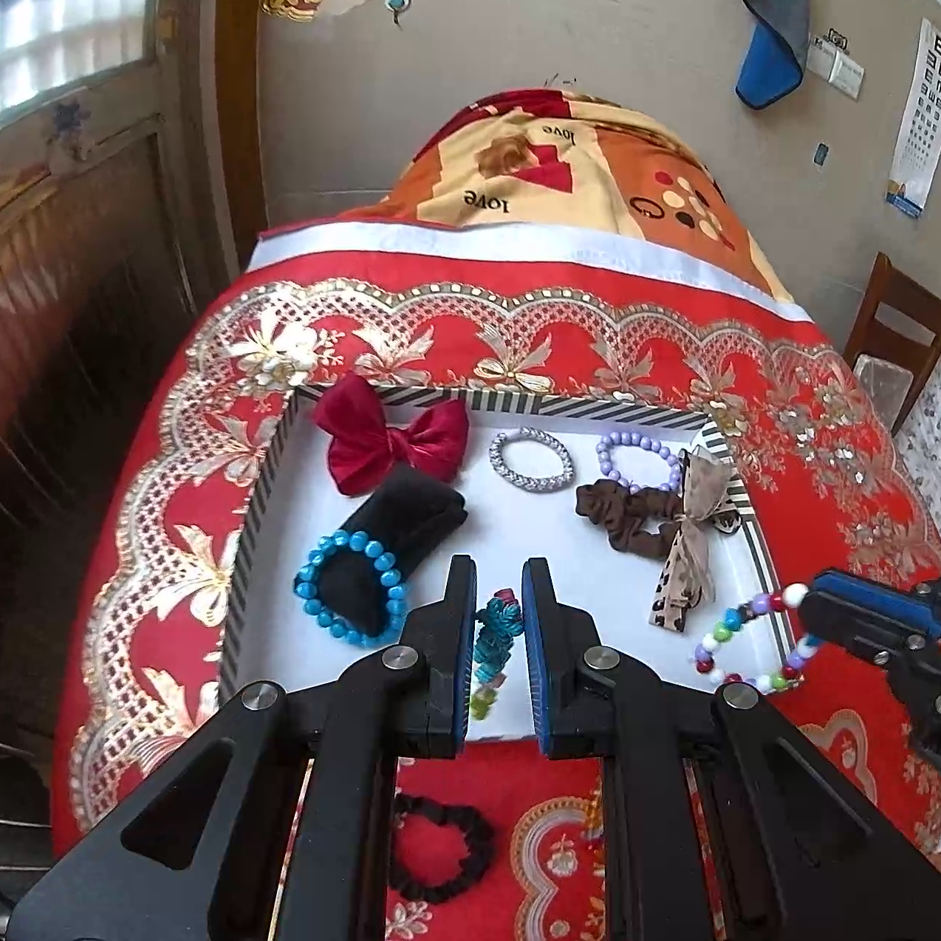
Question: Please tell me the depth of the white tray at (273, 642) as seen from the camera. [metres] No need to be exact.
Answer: 0.22 metres

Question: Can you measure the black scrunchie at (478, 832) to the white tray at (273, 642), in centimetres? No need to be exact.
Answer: 15 centimetres

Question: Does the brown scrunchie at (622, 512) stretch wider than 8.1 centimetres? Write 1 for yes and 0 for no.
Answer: 0

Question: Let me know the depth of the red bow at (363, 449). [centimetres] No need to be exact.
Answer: 30 centimetres

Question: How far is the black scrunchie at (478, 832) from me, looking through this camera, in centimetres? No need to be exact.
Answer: 17 centimetres

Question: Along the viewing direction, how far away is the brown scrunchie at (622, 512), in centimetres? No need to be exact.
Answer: 28 centimetres

